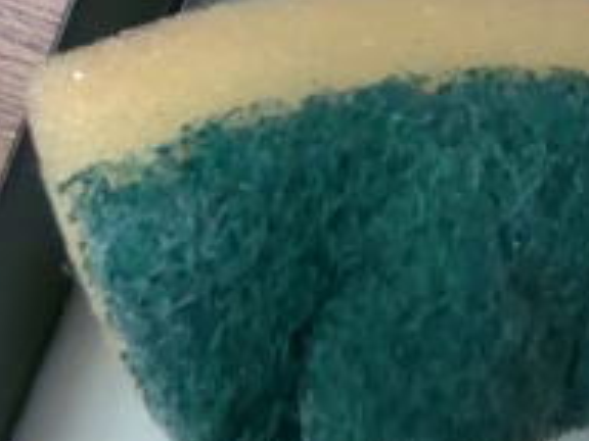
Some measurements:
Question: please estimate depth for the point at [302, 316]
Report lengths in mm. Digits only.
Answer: 72

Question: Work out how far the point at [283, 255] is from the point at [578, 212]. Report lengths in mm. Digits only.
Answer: 22

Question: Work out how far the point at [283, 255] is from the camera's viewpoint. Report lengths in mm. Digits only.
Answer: 70

